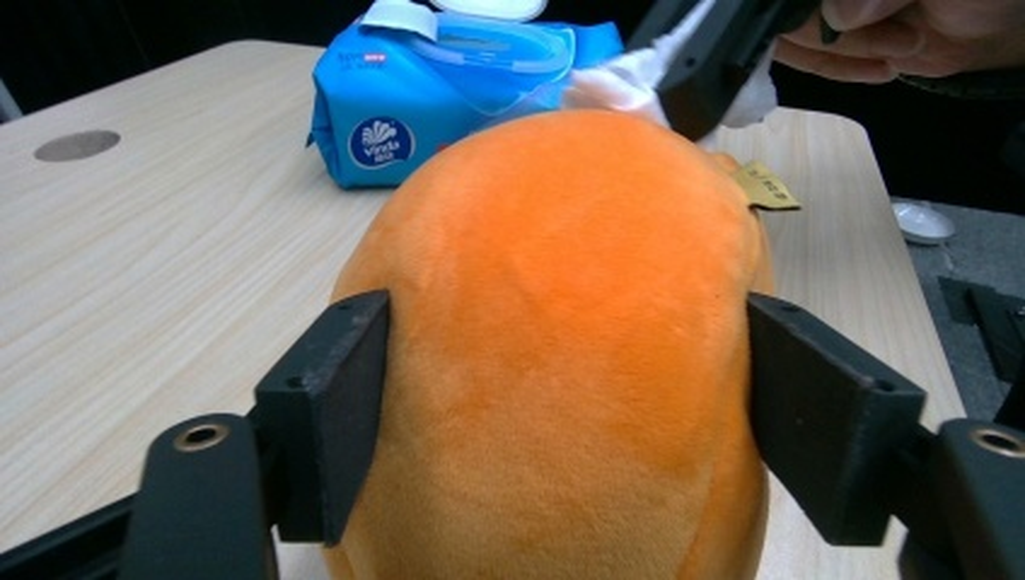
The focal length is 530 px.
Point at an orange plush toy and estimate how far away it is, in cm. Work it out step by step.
Pixel: (564, 247)
Opposite edges: (389, 343), (747, 351)
Size in the image = √((747 - 389)² + (351 - 343)²) = 358 px
Real size ≈ 5.9 cm
Distance from the camera = focal length · real size / size in the image = 530 · 5.9 / 358 = 8.7 cm
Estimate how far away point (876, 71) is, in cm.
20.3
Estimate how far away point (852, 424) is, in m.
0.068
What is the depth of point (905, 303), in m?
0.240
